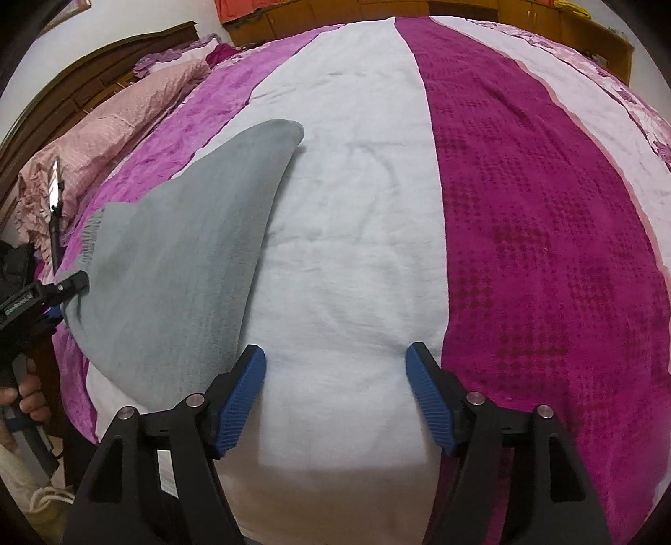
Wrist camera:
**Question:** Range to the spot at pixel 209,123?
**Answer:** The spot at pixel 209,123 sits about 34.5 cm away.

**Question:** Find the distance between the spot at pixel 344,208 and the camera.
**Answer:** The depth is 14.2 cm.

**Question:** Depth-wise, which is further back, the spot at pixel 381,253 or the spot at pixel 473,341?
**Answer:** The spot at pixel 381,253 is farther.

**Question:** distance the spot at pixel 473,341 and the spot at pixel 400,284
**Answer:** Roughly 4.3 cm in a straight line.

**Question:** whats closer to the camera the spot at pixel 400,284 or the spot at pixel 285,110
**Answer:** Going with the spot at pixel 400,284.

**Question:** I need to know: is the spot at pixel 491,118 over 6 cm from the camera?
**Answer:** Yes.

